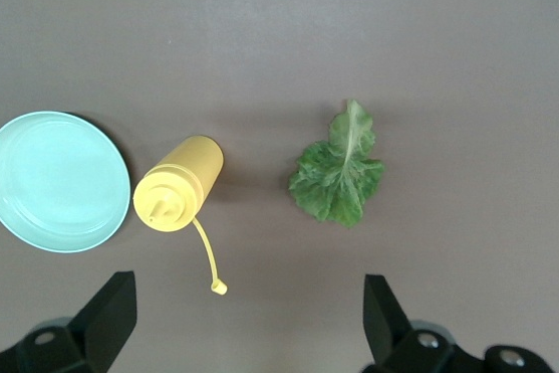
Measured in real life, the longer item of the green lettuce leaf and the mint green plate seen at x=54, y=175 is the mint green plate.
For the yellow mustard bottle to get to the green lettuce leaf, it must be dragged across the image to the right.
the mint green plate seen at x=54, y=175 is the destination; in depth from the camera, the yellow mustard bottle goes farther
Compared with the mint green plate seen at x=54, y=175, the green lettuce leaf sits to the right in the photo.
